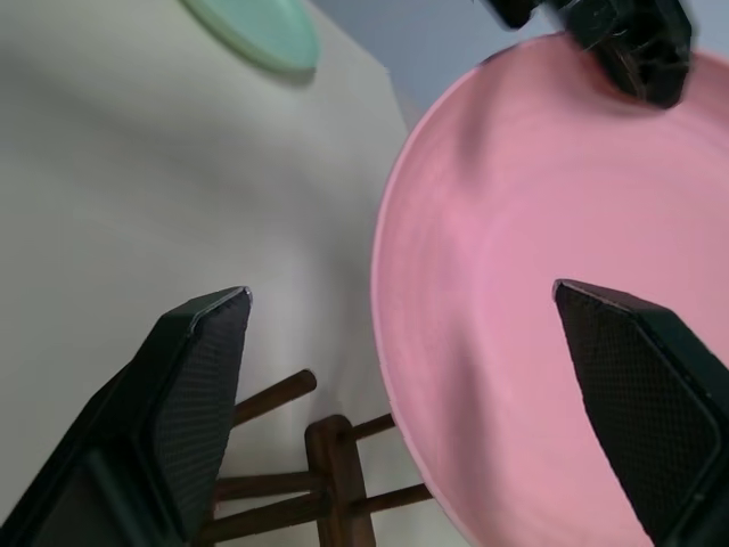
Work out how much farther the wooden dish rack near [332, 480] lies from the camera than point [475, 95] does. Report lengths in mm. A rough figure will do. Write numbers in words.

ninety-four millimetres

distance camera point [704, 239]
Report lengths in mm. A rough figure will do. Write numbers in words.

one hundred seventy millimetres

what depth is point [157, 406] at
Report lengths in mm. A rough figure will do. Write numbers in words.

sixty millimetres

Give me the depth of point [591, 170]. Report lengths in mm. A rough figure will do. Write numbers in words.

one hundred seventy millimetres

